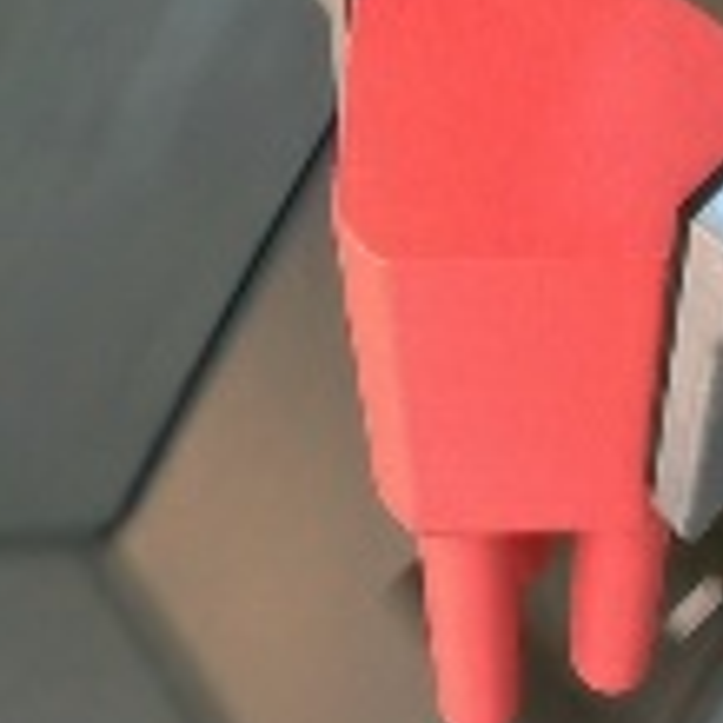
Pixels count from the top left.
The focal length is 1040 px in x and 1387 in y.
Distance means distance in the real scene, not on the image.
Distance, the spot at (x=235, y=693) to the spot at (x=454, y=215)? Tell me briefly.
Close to 42.1 cm.
Find the distance between the spot at (x=3, y=593) and the camera. Tell me briefly.
I'd say 54.4 cm.
What's the camera's distance to the spot at (x=195, y=275)? Tell me briefly.
I'd estimate 52.5 cm.
